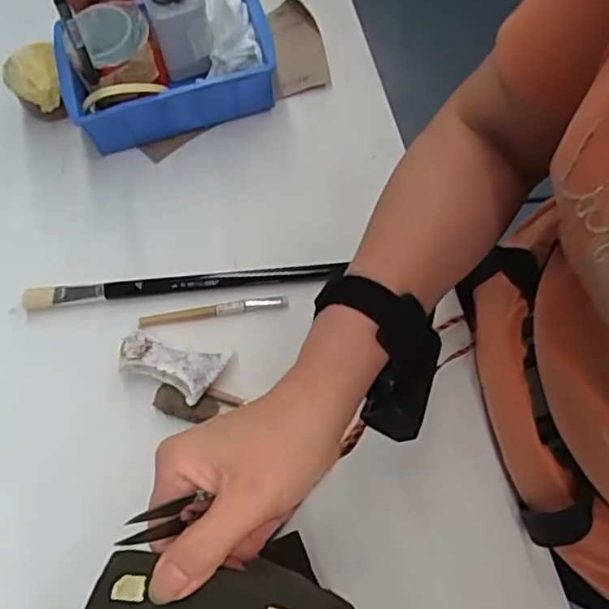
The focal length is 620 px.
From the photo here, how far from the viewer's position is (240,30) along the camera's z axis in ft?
1.924

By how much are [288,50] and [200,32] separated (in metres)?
0.105

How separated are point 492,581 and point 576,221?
1.017ft

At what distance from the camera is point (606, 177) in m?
0.243

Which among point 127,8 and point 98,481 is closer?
point 127,8

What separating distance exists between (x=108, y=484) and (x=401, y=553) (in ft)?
1.532

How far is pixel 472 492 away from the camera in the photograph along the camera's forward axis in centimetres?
47.4

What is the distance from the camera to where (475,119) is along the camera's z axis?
364 millimetres

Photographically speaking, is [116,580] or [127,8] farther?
[127,8]

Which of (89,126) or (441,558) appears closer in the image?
(441,558)

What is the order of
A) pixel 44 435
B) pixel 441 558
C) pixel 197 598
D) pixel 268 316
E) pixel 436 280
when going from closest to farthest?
1. pixel 197 598
2. pixel 436 280
3. pixel 441 558
4. pixel 268 316
5. pixel 44 435

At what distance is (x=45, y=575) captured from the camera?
772mm

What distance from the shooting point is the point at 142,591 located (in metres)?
0.278

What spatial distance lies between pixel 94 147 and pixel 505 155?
0.406 metres

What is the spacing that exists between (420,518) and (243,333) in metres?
0.205

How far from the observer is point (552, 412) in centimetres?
37.2

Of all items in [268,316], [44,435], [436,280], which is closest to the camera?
[436,280]

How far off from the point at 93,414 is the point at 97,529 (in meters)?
0.148

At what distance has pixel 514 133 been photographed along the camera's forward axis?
354mm

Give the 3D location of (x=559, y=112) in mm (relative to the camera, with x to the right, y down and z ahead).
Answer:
(142, -107, 343)

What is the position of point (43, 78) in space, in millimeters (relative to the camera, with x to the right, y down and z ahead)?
(-247, -214, 579)

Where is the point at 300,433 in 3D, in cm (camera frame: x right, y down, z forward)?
(-0.2, 6.0, 28.8)

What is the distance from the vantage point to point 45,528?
30.62 inches
